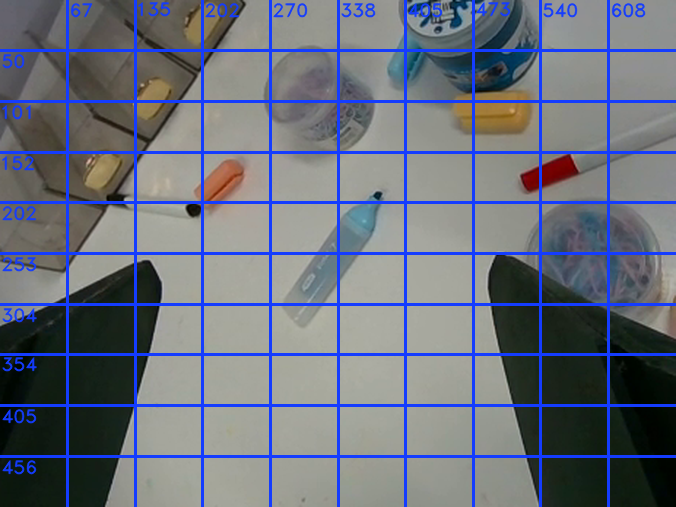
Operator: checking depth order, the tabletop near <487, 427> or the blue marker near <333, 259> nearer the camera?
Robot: tabletop
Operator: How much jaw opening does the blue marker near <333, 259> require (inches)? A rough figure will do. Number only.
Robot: 1
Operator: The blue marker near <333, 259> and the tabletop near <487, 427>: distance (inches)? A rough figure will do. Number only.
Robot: 5
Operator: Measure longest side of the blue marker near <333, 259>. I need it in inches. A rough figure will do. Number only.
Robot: 4
